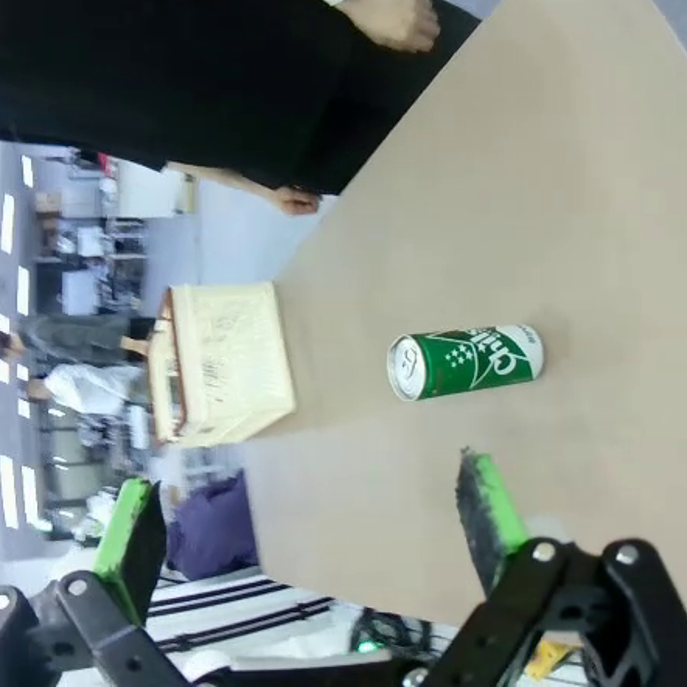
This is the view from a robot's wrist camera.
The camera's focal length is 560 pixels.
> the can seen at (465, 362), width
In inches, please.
Roughly 2.0 inches
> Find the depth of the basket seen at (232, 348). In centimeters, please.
Roughly 99.2 centimeters
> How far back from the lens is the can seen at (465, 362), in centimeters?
Roughly 43.2 centimeters
